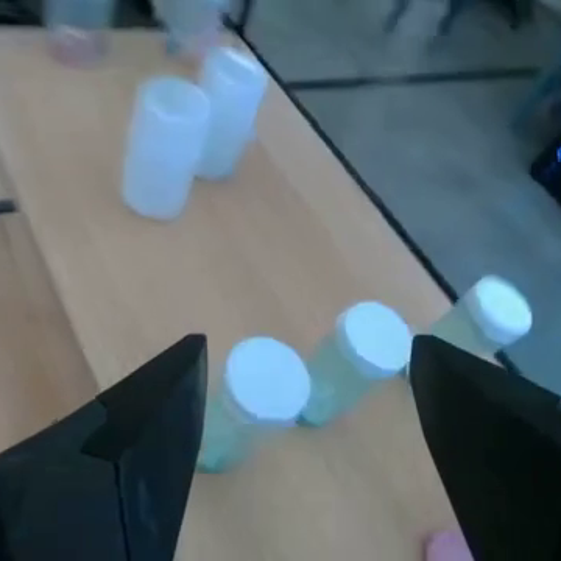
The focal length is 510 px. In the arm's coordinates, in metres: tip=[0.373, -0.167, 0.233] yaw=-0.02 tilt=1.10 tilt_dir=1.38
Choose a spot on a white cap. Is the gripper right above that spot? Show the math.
White cap: at (265, 381)
Where the gripper would land: (203, 497)
Offset right in the image ≈ 0.004 m
Offset up in the image ≈ 0.015 m
Image right, in the arm's axes = (cos(yaw), sin(yaw)) = (cos(-0.02), sin(-0.02)) = (1.000, -0.020)
Image up, in the arm's axes = (-sin(yaw), cos(yaw)) = (0.020, 1.000)
Move = offset right × image right + offset up × image up = 0.004 × (1.000, -0.020) + 0.015 × (0.020, 1.000) = (0.004, 0.015) m
Goal = tip + move = (0.373, -0.167) + (0.004, 0.015) = (0.377, -0.152) m
Length of the move = √(0.004² + 0.015²) = 0.016 m
Lined up (within 0.02 m)? 0.016 < 0.02, so yes
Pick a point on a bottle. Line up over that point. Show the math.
Bottle: at (362, 352)
Where the gripper would land: (203, 497)
Offset right in the image ≈ 0.037 m
Offset up in the image ≈ 0.032 m
Image right, in the arm's axes = (cos(yaw), sin(yaw)) = (cos(-0.02), sin(-0.02)) = (1.000, -0.020)
Image up, in the arm's axes = (-sin(yaw), cos(yaw)) = (0.020, 1.000)
Move = offset right × image right + offset up × image up = 0.037 × (1.000, -0.020) + 0.032 × (0.020, 1.000) = (0.038, 0.031) m
Goal = tip + move = (0.373, -0.167) + (0.038, 0.031) = (0.411, -0.136) m
Length of the move = √(0.038² + 0.031²) = 0.049 m
Lined up before the move (within 0.02 m)? 0.049 ≥ 0.02, so no
